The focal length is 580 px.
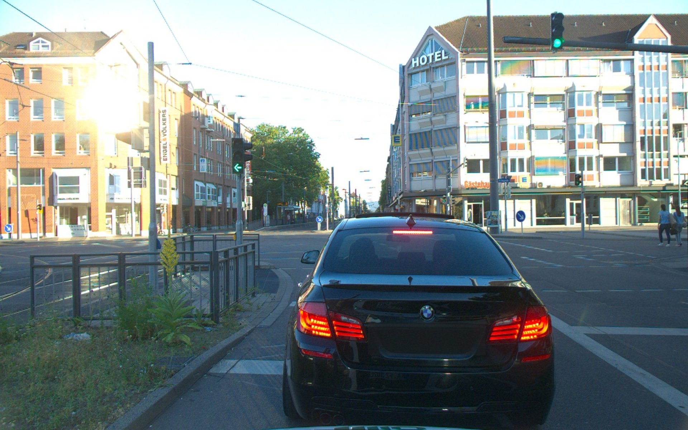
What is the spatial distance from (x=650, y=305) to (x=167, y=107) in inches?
2498

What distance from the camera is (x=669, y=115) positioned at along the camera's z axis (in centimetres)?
5677

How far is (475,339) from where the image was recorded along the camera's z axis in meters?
3.23

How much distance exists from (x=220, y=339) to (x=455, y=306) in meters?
4.33

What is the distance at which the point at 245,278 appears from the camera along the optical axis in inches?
378

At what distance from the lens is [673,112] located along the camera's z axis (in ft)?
188

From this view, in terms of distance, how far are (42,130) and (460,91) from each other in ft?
135

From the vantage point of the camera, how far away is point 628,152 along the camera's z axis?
5696cm

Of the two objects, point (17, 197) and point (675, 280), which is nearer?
point (675, 280)

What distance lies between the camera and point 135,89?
2354 inches

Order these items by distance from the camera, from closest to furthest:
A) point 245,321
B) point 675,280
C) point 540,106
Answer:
1. point 245,321
2. point 675,280
3. point 540,106

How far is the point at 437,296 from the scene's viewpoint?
333 centimetres

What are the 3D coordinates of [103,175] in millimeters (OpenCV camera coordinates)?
(-24284, -3437, 57028)

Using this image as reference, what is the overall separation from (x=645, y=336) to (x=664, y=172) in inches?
2269

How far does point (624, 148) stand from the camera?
5732cm

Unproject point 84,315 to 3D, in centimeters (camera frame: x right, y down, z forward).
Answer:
(-358, 135, 782)

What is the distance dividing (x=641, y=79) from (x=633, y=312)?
6056 cm

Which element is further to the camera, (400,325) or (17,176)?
(17,176)

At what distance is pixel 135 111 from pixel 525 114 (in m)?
41.3

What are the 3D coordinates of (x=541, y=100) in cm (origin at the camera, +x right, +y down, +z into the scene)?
(1887, -1044, 5691)

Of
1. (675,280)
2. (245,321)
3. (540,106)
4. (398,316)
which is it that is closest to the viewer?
(398,316)

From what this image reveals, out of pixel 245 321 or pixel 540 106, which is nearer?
pixel 245 321

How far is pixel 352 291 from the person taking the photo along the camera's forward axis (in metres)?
3.48
